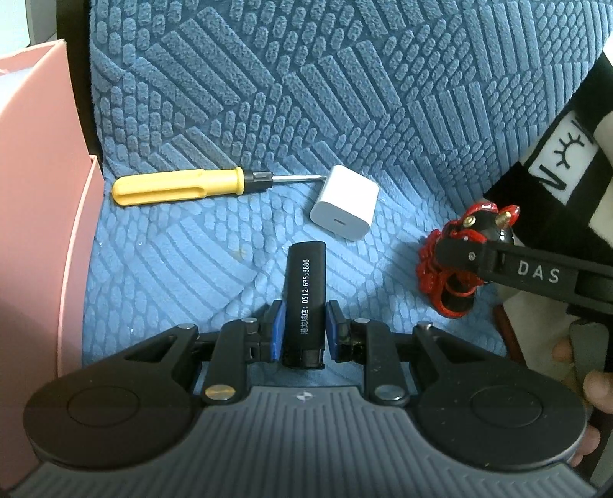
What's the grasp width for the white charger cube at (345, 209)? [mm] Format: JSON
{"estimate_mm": 41}
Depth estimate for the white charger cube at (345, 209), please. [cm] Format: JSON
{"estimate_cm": 19.2}
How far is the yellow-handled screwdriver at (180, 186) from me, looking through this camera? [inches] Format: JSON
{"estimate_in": 6.8}
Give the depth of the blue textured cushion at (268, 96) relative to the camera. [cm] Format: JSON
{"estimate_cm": 15.6}
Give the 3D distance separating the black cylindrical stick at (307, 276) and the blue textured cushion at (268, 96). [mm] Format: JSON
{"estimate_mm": 109}
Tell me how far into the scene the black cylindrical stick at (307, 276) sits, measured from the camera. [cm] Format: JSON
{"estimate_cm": 16.4}
